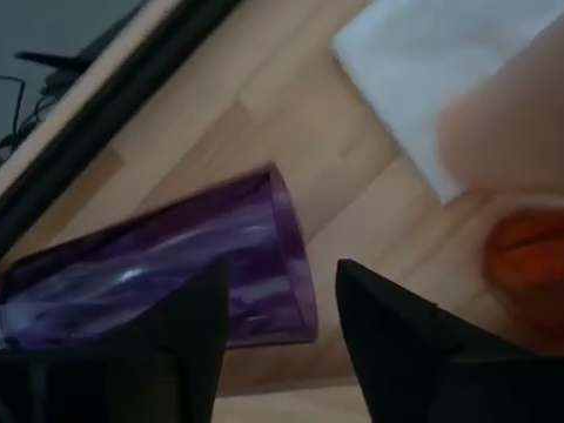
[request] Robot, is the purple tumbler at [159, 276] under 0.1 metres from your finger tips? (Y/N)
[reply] Y
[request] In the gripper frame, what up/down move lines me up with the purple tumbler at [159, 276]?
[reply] down 0.030 metres
